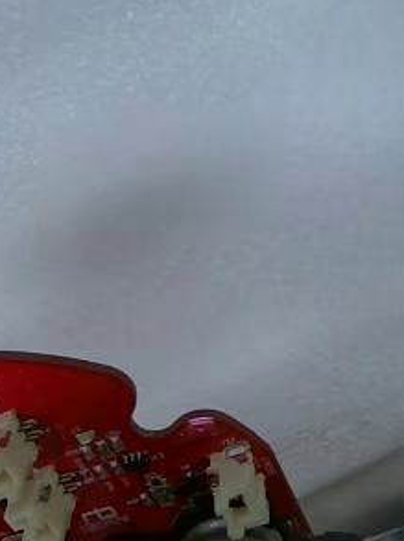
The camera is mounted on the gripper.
Depth check: which is nearer the camera, the point at x=39, y=268 or the point at x=312, y=407?

the point at x=39, y=268

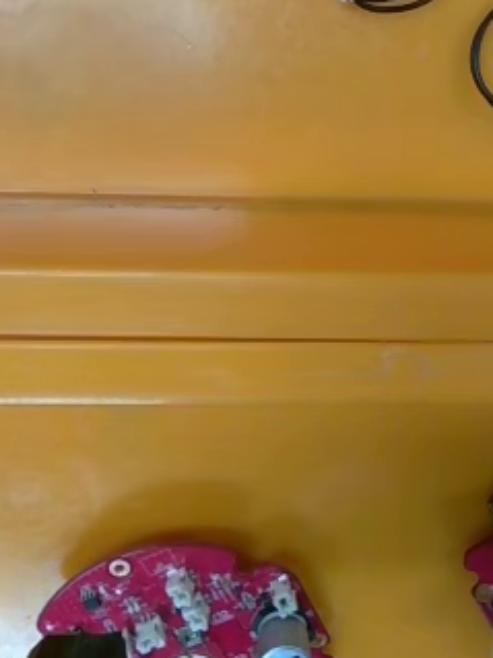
Depth check: which is nearer the camera, the point at x=71, y=333 or the point at x=349, y=83?

the point at x=71, y=333

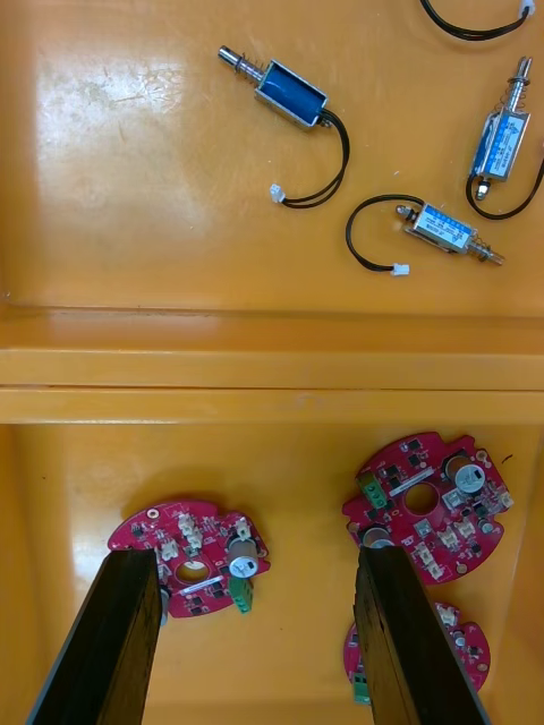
Depth check: which is nearer the camera, the point at x=325, y=317 or the point at x=209, y=333?

the point at x=209, y=333

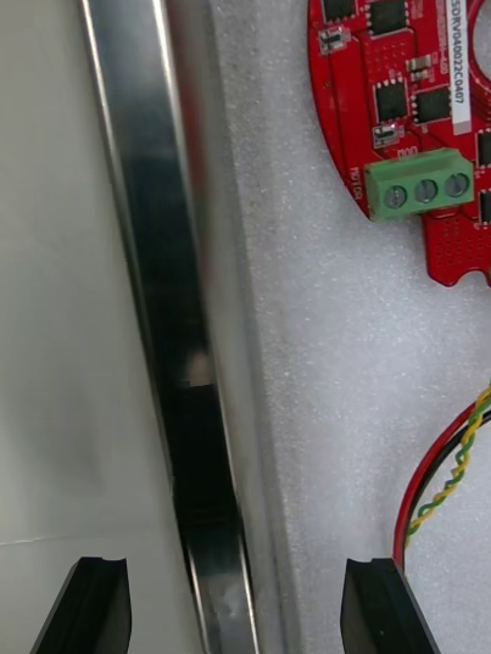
Depth check: which is nearer the camera, the point at x=274, y=149 or the point at x=189, y=143?

the point at x=189, y=143

